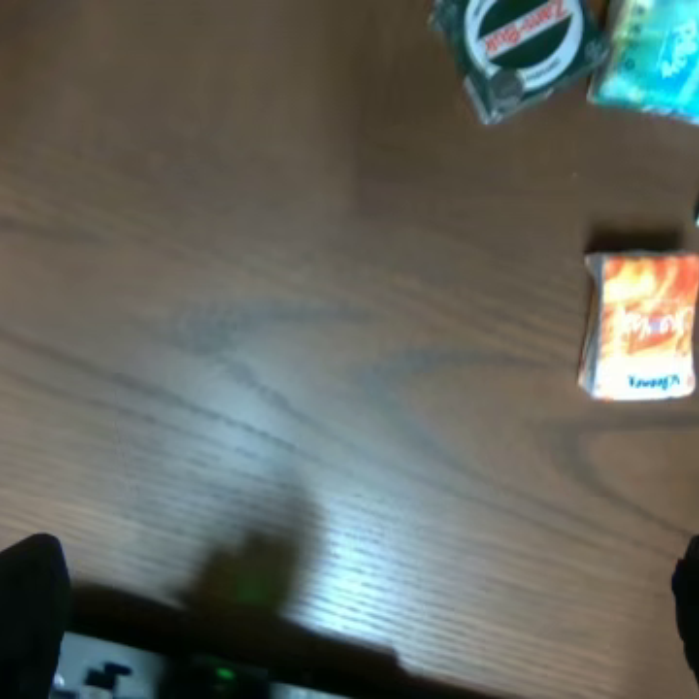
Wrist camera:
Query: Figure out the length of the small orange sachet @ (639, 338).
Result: The actual length of the small orange sachet @ (639, 338) is close to 7.3 cm.
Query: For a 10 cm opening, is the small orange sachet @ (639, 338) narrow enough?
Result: yes
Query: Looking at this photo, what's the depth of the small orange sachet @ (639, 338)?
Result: The small orange sachet @ (639, 338) sits 30.8 cm from the camera.
